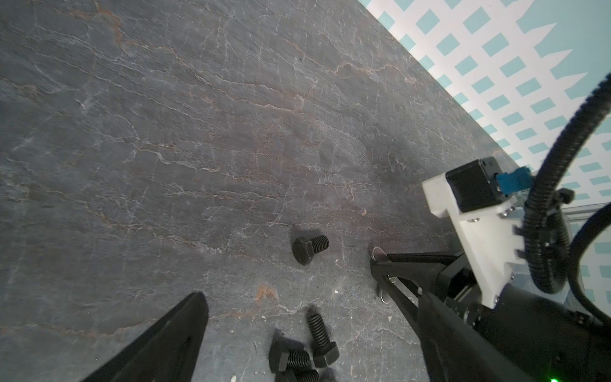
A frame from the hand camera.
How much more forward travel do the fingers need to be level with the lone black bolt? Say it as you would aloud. eight centimetres
